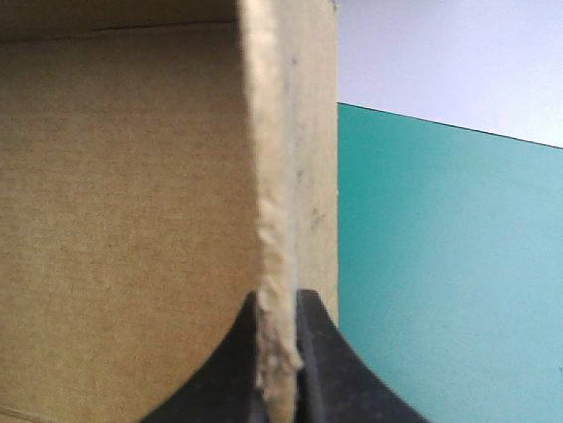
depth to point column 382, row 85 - 598mm
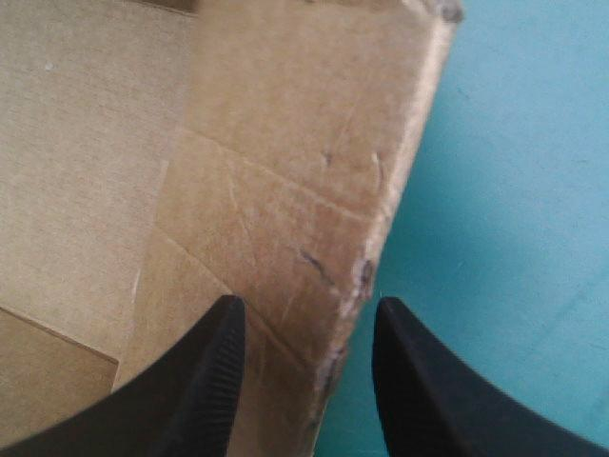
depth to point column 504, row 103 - 185mm
